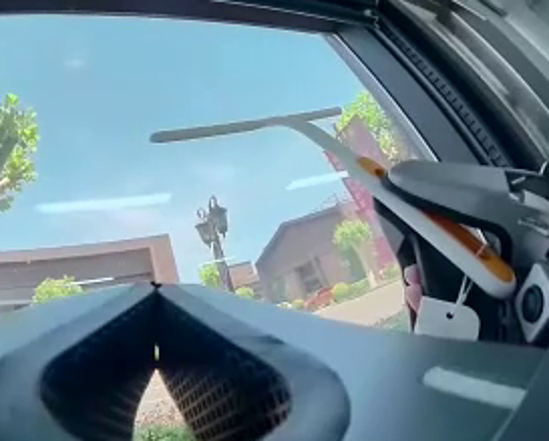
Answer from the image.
nearer the camera, the surface at (385, 206) or the surface at (417, 45) = The surface at (385, 206)
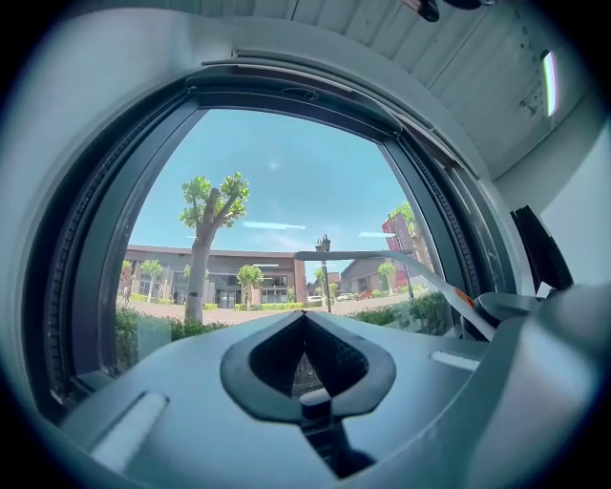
nearer the camera, the surface at (435, 191) or the surface at (417, 201) = The surface at (435, 191)
